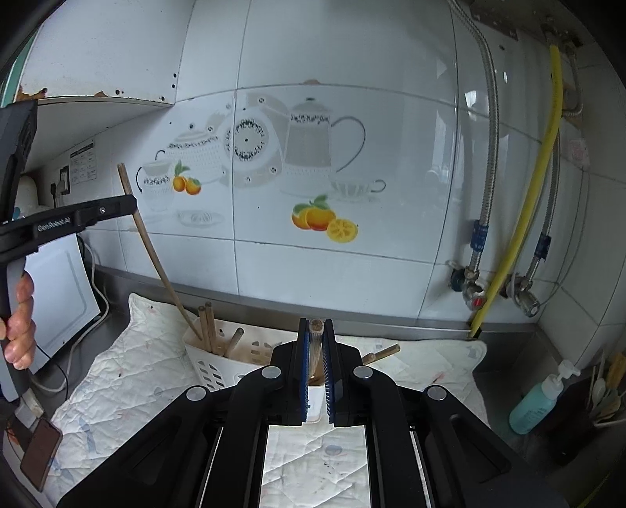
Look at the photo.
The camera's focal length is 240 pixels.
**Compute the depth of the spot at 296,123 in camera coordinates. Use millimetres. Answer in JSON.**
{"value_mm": 298}

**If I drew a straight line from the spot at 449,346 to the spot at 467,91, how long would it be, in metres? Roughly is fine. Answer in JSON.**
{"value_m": 0.43}

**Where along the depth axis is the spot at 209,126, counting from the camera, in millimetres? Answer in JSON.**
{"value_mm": 313}

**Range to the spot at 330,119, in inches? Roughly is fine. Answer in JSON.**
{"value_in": 11}

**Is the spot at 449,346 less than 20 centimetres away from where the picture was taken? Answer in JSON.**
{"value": false}

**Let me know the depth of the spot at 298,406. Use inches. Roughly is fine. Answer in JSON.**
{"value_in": 3}

